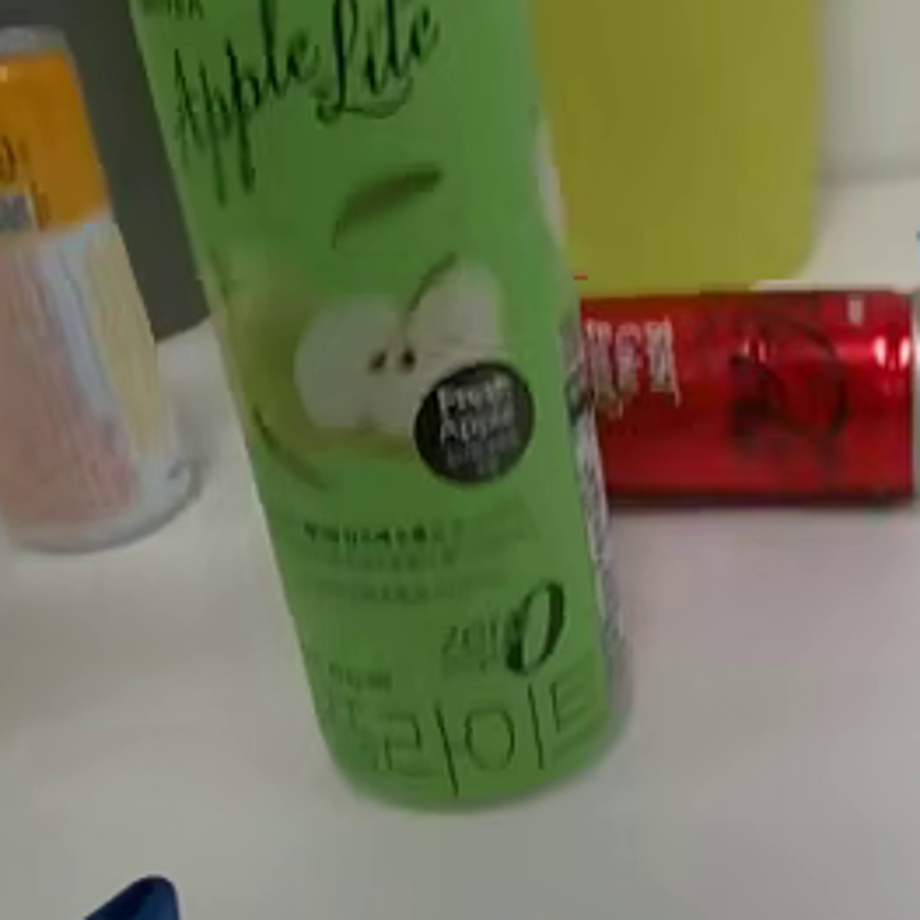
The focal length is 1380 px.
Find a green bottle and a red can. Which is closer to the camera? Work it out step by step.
Green bottle: pixel (330, 26), depth ≈ 19.5 cm
Red can: pixel (739, 400), depth ≈ 33.7 cm
Compare the depths: 19.5 < 33.7
Answer: green bottle
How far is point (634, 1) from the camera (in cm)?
44.9
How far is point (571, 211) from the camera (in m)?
0.486
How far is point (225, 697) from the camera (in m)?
0.310
